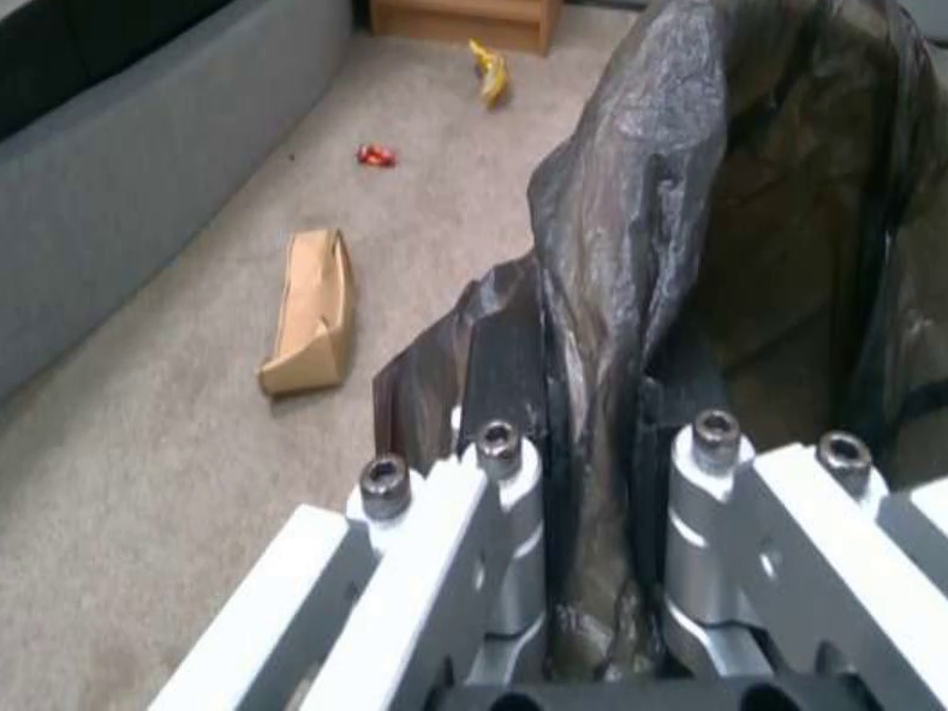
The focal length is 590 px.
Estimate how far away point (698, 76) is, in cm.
12.8
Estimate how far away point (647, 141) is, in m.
0.122
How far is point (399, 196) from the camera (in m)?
0.915
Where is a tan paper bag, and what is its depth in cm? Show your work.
Location: (315, 322)
Opposite edges: (280, 307), (352, 324)
Span in the image = √((352 − 280)² + (324 − 307)²) = 74 px
Physical span ≈ 8.3 cm
Depth = focal length × physical span / span in the image = 590 × 8.3 / 74 = 66.2 cm
